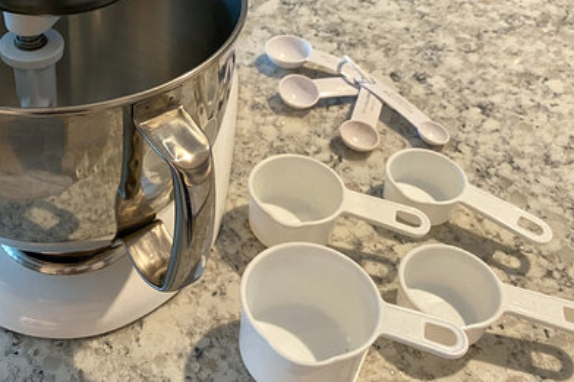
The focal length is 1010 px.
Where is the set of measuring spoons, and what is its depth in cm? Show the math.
Position in the image: (346, 87)
Opposite edges: (267, 50), (442, 145)
Apparent size = √((442 − 267)² + (145 − 50)²) = 199 px
Actual size ≈ 16.7 cm
Depth = focal length × actual size ÷ apparent size = 1010 × 16.7 ÷ 199 = 84.8 cm
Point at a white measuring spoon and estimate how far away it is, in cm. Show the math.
Position in the image: (409, 113)
Opposite edges: (360, 79), (447, 142)
Apparent size = √((447 − 360)² + (142 − 79)²) = 107 px
Actual size ≈ 8.6 cm
Depth = focal length × actual size ÷ apparent size = 1010 × 8.6 ÷ 107 = 81.2 cm
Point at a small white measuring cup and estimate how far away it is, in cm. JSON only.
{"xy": [481, 294], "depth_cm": 67.0}
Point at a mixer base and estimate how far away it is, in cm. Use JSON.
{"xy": [44, 290], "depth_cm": 66.3}
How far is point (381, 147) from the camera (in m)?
0.799
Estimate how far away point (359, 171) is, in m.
0.777
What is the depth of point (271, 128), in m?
0.817
